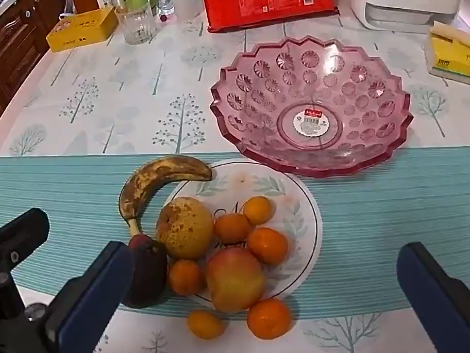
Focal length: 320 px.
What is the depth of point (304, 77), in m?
0.506
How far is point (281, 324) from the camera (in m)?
0.277
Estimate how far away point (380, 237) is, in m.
0.359
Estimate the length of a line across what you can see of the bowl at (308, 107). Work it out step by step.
Real size ≈ 27.1 cm
Opposite edges: (212, 92), (411, 120)
Size in pixels = √((411 - 212)² + (120 - 92)²) = 201 px
